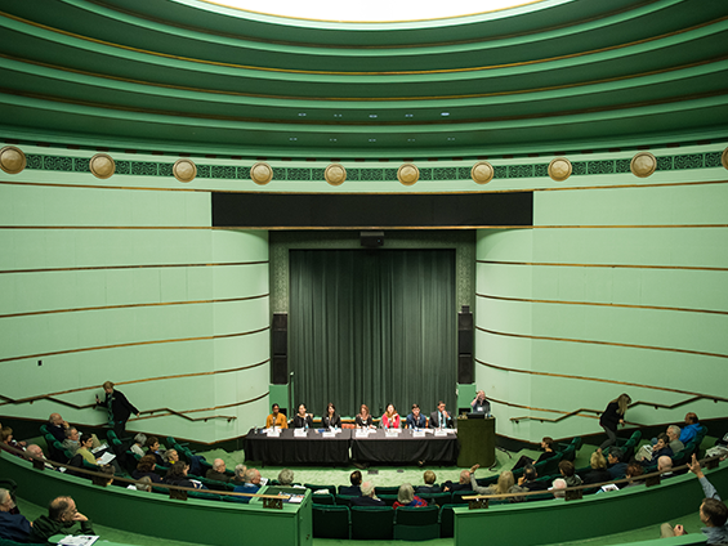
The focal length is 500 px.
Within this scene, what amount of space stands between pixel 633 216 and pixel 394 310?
200 inches

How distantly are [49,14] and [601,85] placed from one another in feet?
23.5

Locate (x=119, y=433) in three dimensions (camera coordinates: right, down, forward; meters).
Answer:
(-4.19, 2.74, 8.61)

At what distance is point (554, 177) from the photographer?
945cm

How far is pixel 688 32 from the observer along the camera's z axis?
593 centimetres

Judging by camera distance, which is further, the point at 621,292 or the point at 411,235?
the point at 411,235

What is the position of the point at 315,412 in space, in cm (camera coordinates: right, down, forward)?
(-110, 315, 1134)

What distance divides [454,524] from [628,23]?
598 centimetres

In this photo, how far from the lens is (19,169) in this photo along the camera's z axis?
8161mm

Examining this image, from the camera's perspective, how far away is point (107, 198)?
8.94 meters

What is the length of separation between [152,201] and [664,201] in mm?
9088

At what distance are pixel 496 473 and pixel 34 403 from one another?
25.9 feet

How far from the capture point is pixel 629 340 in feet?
29.3

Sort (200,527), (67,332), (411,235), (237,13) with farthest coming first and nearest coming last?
(411,235), (67,332), (237,13), (200,527)

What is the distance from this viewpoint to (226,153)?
9.70 meters

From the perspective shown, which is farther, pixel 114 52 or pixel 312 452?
pixel 312 452

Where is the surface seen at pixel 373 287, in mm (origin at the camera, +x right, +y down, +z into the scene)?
(205, 333, 11312)

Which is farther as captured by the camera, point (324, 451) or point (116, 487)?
point (324, 451)

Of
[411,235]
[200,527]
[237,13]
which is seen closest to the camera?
[200,527]

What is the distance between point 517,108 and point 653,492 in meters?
5.75

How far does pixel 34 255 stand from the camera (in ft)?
27.3

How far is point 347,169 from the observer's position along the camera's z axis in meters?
10.1

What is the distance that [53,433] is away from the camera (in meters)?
7.38
